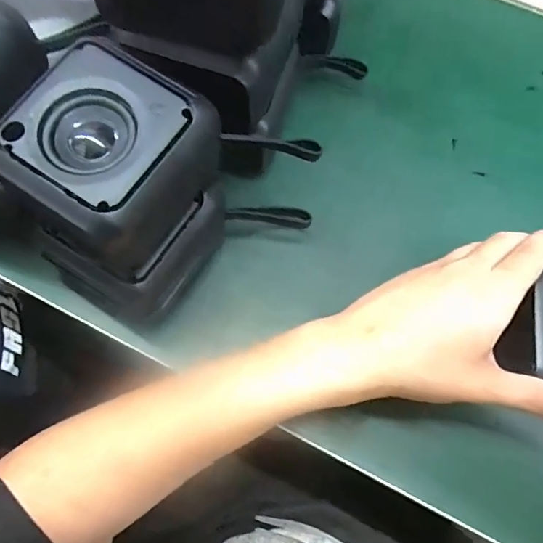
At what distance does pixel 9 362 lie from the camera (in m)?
0.433

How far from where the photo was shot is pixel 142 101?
224 millimetres

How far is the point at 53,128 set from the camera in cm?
22.1

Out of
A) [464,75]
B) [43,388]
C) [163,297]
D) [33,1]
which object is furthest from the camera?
[43,388]

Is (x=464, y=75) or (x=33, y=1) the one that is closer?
(x=33, y=1)

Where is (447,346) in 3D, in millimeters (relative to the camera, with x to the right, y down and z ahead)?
(88, 38, 236)

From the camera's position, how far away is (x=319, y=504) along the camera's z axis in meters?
0.409

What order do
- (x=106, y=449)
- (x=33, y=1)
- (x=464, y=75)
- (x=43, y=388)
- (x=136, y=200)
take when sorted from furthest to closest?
(x=43, y=388) > (x=464, y=75) > (x=33, y=1) > (x=106, y=449) > (x=136, y=200)

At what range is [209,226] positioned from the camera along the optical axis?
0.950 ft

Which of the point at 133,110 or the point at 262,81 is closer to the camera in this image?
the point at 133,110

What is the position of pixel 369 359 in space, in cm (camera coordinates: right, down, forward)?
(4.9, 4.5, 23.7)

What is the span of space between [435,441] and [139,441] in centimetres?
18.5

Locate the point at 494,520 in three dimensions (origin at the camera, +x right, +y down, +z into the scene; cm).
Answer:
(14.5, 16.2, 30.1)

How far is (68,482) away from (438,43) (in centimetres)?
42.0

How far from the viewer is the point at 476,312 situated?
24.1cm

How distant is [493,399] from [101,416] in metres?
0.214

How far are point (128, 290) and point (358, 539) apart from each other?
0.315 metres

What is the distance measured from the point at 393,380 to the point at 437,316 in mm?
40

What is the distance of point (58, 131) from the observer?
0.222 metres

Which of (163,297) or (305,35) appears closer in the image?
(163,297)

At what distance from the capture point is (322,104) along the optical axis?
360 mm

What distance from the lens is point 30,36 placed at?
0.260 meters

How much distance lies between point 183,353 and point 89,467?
95mm
